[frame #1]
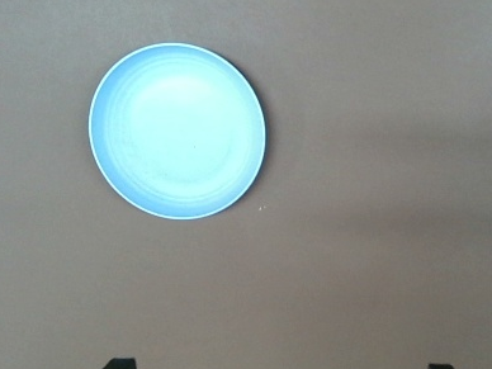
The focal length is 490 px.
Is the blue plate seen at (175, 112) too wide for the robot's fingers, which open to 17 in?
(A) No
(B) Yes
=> (A)
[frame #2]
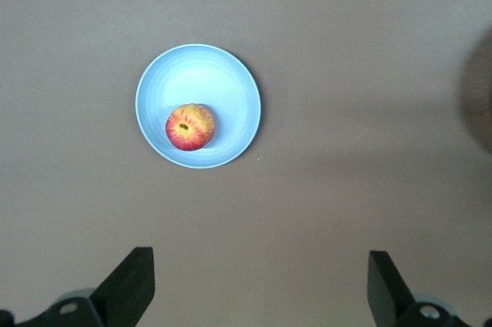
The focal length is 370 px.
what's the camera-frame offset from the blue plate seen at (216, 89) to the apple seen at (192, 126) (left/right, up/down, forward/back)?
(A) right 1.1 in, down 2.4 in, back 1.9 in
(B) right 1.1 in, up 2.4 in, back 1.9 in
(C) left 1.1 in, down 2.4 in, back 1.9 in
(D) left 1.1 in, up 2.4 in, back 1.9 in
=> (C)
